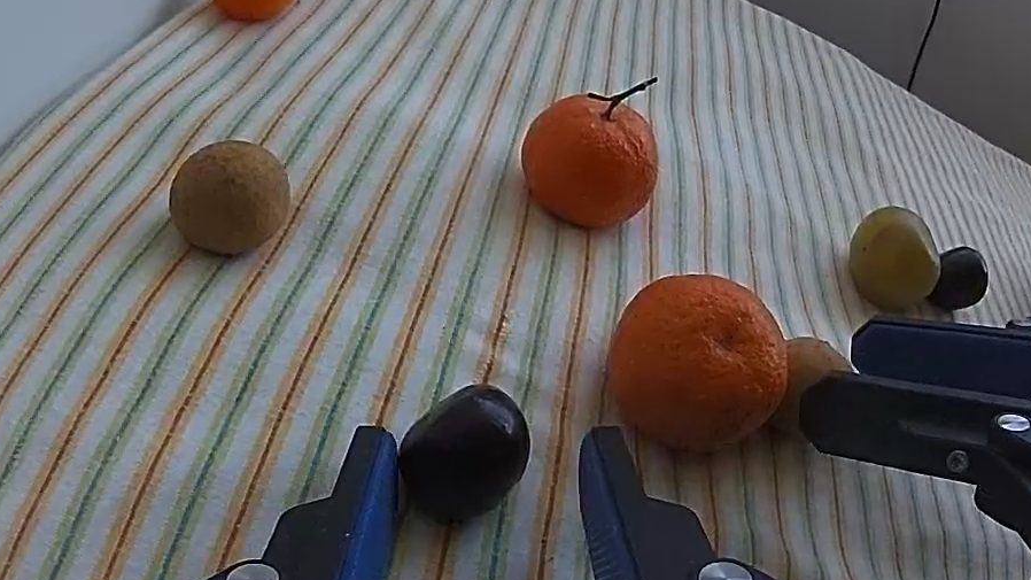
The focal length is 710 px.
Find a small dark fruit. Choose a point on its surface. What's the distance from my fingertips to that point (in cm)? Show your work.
Where the fingertips would meet: at (487, 450), depth: about 13.1 cm
Small dark fruit: at (467, 447), depth: about 11.7 cm
Forward = object depth - fingertip depth = 11.7 - 13.1 = -1.4 cm
Right of the fingertips: about -0.3 cm
Down from the fingertips: about -0.4 cm
Straight-line distance = sqrt(forward^2 + right^2 + down^2) = sqrt((-1.4)^2 + (-0.3)^2 + (-0.4)^2) = 1.5 cm
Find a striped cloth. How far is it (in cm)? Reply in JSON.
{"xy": [72, 411], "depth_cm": 11.6}
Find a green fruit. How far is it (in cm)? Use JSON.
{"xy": [894, 250], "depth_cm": 20.5}
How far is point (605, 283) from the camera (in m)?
0.181
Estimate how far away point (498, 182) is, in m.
0.197
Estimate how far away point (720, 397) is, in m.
0.134
